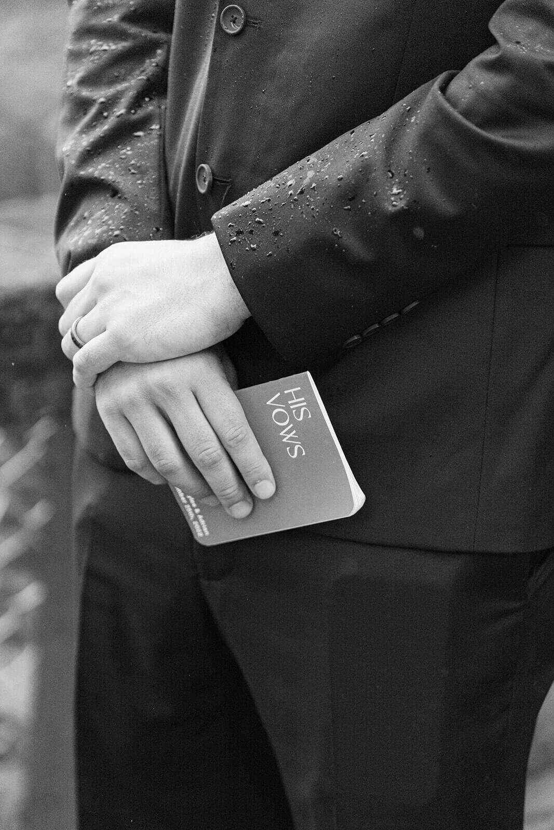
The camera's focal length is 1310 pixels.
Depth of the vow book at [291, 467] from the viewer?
~88.5 cm.
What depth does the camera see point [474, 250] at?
~80.3 cm.
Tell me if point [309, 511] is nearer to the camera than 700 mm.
Nope.
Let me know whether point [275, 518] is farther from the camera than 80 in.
Nope.
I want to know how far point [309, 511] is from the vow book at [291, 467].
~3.4 cm.
